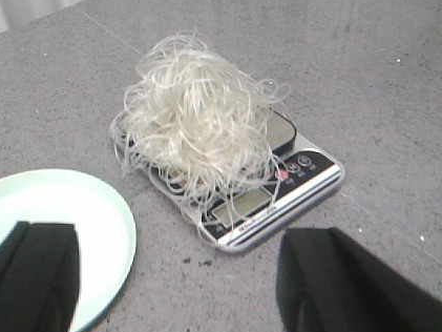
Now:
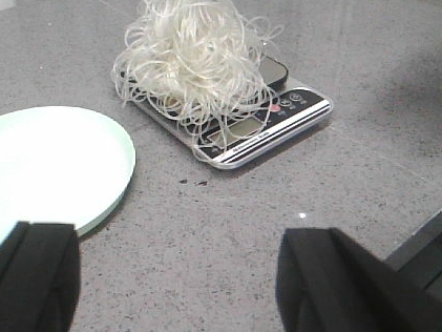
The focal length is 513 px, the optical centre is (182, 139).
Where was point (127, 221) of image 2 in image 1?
[128, 311]
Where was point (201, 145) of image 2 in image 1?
[205, 222]
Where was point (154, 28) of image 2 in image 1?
[155, 99]
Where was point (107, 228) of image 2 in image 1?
[108, 320]
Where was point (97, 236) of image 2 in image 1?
[97, 330]
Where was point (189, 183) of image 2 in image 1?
[193, 262]
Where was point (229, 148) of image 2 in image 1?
[235, 227]
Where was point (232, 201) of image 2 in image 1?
[238, 288]
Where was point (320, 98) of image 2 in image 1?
[330, 162]
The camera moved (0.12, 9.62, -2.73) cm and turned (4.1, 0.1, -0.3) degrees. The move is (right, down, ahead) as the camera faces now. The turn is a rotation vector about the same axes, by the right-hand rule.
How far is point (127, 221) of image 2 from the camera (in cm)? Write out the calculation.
Same point in image 1: (128, 311)
Lens distortion: small
Without the rotation = (128, 311) rotated by (-4.1, -0.1, 0.3) degrees = (125, 353)
Parallax in y = 353 - 221 = 132 px
Pixels from centre = 353 - 139 = 214 px
Depth = (focal length * move down - pixels from centre * move ahead) / parallax = (513 * 9.62 - 214 * (-2.73)) / 132 = (4935.06 - (-584.22)) / 132 = 5519.28 / 132 = 41.8 cm
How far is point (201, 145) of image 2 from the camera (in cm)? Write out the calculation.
Same point in image 1: (205, 222)
Lens distortion: small
Without the rotation = (205, 222) rotated by (-4.1, -0.1, 0.3) degrees = (204, 260)
Parallax in y = 260 - 145 = 115 px
Pixels from centre = 260 - 139 = 121 px
Depth = (focal length * move down - pixels from centre * move ahead) / parallax = (513 * 9.62 - 121 * (-2.73)) / 115 = (4935.06 - (-330.33)) / 115 = 5265.39 / 115 = 45.8 cm
